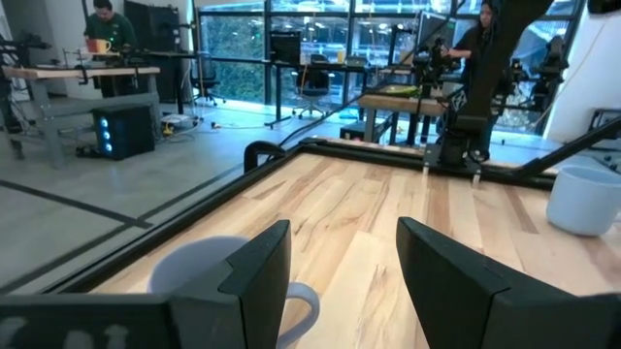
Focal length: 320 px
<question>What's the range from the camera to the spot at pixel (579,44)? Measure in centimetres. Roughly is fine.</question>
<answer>377 cm.</answer>
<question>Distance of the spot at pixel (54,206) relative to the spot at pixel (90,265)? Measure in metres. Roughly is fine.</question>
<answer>2.31 m.</answer>
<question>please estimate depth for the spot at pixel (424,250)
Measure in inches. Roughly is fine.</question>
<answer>3 in.</answer>
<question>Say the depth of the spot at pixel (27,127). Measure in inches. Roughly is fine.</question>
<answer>115 in.</answer>
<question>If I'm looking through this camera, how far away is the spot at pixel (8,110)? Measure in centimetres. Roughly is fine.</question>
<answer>272 cm.</answer>
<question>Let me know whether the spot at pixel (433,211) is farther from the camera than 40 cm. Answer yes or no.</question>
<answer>Yes.</answer>
